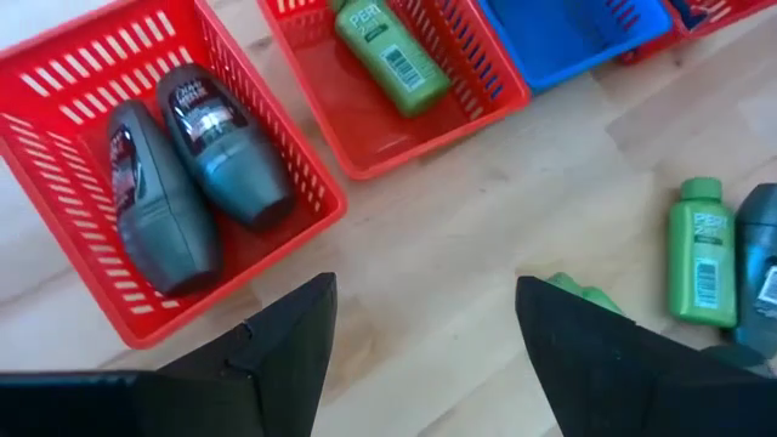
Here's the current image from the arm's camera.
In the real world, how long is the green PERT bottle seen at [702, 281] (cm)?
about 9.7 cm
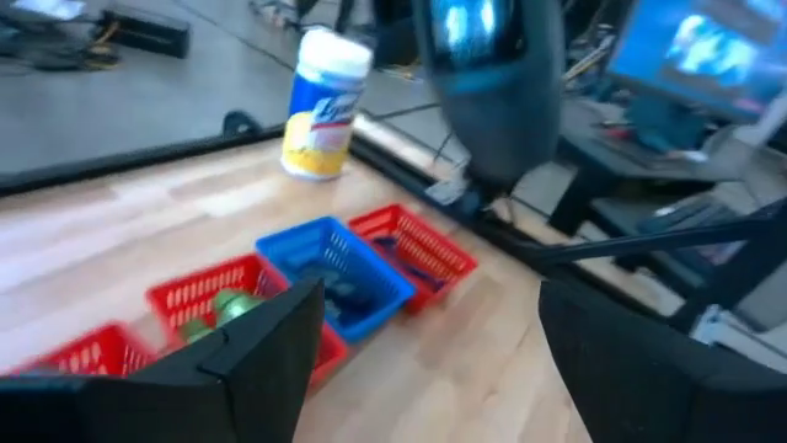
In the real world, how long is the small bottle seen at [335, 59] (cm)?
about 22.1 cm
